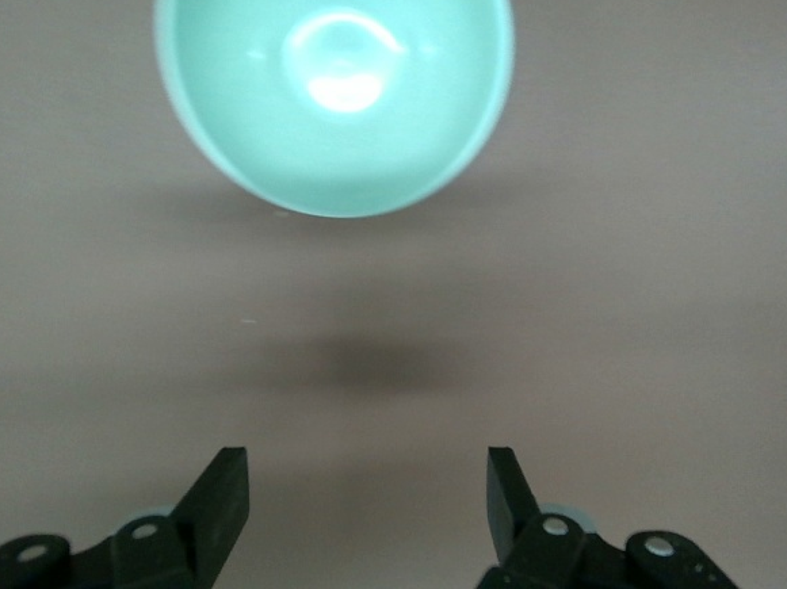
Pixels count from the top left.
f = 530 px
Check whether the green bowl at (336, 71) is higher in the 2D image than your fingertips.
yes
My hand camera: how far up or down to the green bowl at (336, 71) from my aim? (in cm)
14.7 centimeters up
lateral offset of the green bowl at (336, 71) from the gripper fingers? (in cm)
1.9 centimeters left
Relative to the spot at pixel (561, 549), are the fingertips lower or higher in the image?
higher
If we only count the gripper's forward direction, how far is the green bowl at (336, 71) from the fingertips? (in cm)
9.1 centimeters
